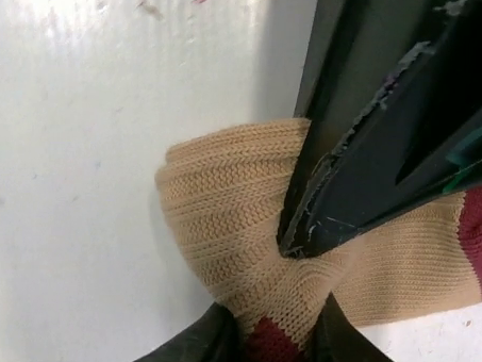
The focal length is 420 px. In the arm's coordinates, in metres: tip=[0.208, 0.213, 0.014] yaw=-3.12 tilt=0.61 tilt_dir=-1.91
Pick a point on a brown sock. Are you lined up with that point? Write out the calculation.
Brown sock: pixel (448, 254)
Going straight down, the gripper lands at: (279, 293)
Error right in the picture ~ 0.056 m
Error up in the picture ~ 0.015 m
Picture right, in the arm's axes = (cos(yaw), sin(yaw)) = (cos(-3.12), sin(-3.12)) = (-1.000, -0.022)
Picture up, in the arm's axes = (-sin(yaw), cos(yaw)) = (0.022, -1.000)
Move = error right * picture right + error up * picture up = 0.056 * (-1.000, -0.022) + 0.015 * (0.022, -1.000) = (-0.056, -0.016) m
New position = tip + move = (0.208, 0.213) + (-0.056, -0.016) = (0.152, 0.197) m
Length of the move = sqrt((-0.056)**2 + (-0.016)**2) = 0.058 m
Lined up (within 0.02 m)? 0.058 >= 0.02, so no
